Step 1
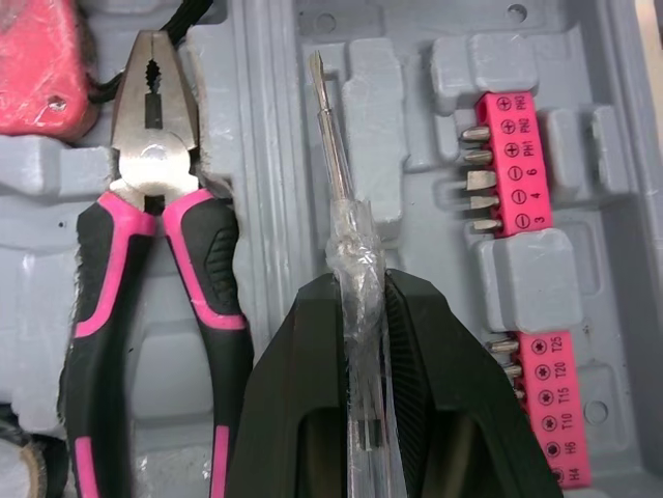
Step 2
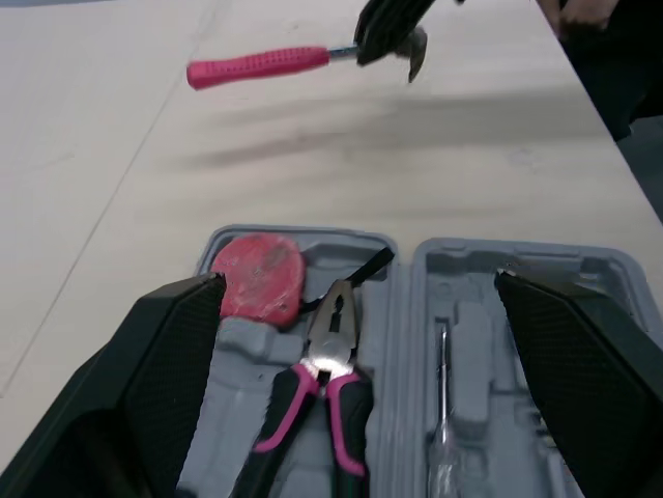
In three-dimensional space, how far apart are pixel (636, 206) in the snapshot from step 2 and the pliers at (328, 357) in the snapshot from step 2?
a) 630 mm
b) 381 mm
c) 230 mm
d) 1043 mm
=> c
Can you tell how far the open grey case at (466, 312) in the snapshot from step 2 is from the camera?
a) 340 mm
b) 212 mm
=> b
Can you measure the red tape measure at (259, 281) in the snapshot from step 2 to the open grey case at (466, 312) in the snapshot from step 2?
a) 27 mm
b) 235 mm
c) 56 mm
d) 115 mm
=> d
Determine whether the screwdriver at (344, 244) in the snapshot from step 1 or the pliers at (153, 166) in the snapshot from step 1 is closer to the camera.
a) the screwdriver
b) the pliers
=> a
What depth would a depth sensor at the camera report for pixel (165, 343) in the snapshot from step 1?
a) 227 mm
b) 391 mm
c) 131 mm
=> c
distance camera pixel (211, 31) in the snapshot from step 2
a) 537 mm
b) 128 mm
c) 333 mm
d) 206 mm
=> a
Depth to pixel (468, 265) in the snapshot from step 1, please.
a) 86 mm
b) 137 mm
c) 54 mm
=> b
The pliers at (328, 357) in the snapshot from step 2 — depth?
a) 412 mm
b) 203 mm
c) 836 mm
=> b
